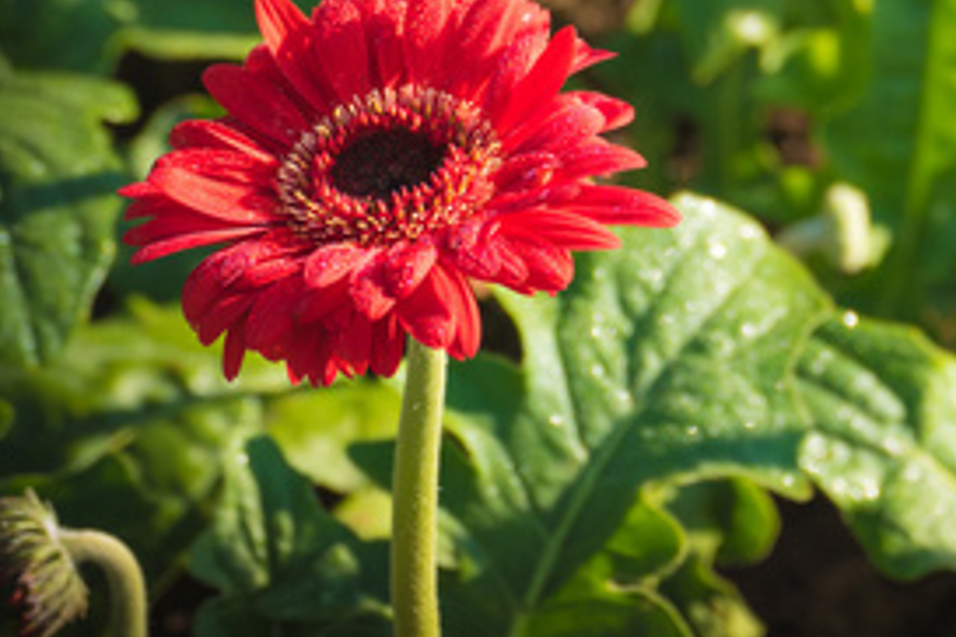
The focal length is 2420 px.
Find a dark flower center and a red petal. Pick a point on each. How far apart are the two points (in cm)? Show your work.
Dark flower center: pixel (390, 169), depth ≈ 42.3 cm
Red petal: pixel (215, 194), depth ≈ 40.8 cm
Difference in the image plane ≈ 2.8 cm
Depth difference = 42.3 − 40.8 = 1.5 cm
Distance = √(difference in the image plane² + depth difference²) = √(2.8² + 1.5²) = 3.2 cm
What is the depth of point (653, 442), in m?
0.498
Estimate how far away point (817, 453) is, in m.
0.499
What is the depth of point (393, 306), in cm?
38.9
